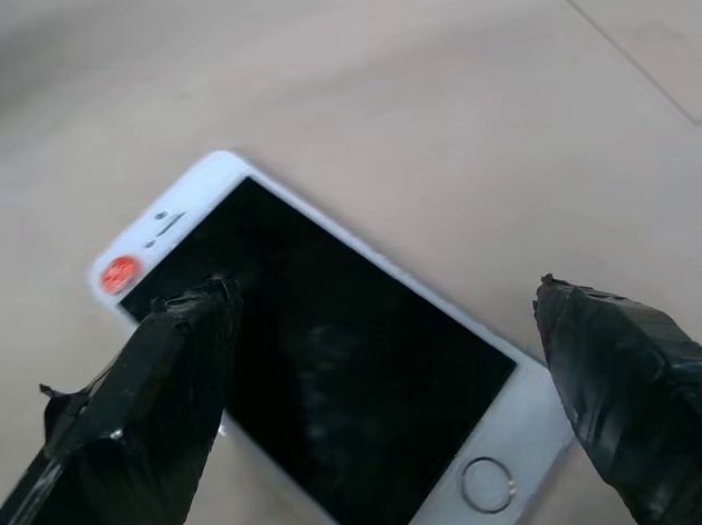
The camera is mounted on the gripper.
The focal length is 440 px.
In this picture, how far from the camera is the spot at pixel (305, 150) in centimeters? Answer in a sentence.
Along the camera's viewing axis, the spot at pixel (305, 150) is 13.4 centimeters out.
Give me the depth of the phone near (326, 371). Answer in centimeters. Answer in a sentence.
The phone near (326, 371) is at a depth of 10.2 centimeters.
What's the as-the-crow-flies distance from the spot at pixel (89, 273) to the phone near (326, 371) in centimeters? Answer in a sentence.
As the crow flies, the spot at pixel (89, 273) to the phone near (326, 371) is 7.8 centimeters.
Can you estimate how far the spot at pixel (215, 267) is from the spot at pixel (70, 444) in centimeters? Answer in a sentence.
Taking depth into account, the spot at pixel (70, 444) and the spot at pixel (215, 267) are 7.0 centimeters apart.
